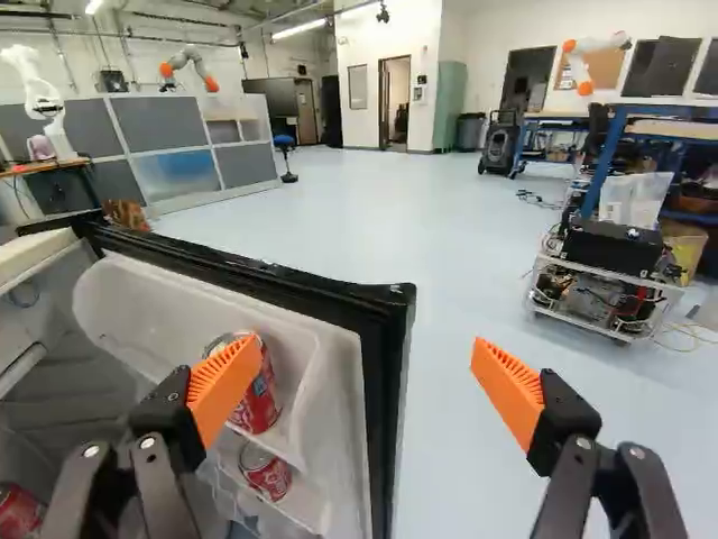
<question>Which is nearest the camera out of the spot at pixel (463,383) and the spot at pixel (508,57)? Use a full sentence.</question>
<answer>Of the spot at pixel (508,57) and the spot at pixel (463,383), the one nearer the lens is the spot at pixel (463,383).</answer>
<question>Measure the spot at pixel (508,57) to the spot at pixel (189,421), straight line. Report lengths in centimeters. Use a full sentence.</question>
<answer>The distance from the spot at pixel (508,57) to the spot at pixel (189,421) is 827 centimeters.</answer>
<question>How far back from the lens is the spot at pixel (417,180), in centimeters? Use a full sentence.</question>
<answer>The spot at pixel (417,180) has a depth from the camera of 430 centimeters.</answer>
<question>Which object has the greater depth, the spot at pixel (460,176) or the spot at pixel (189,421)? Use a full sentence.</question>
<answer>Comparing how far the spot at pixel (460,176) and the spot at pixel (189,421) are from the camera, the farther is the spot at pixel (460,176).</answer>
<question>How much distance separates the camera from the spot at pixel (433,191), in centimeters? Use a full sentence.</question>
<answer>From where the picture was taken, the spot at pixel (433,191) is about 368 centimeters away.</answer>
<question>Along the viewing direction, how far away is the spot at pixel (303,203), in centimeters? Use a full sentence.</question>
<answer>Relative to the camera, the spot at pixel (303,203) sits at a depth of 339 centimeters.</answer>
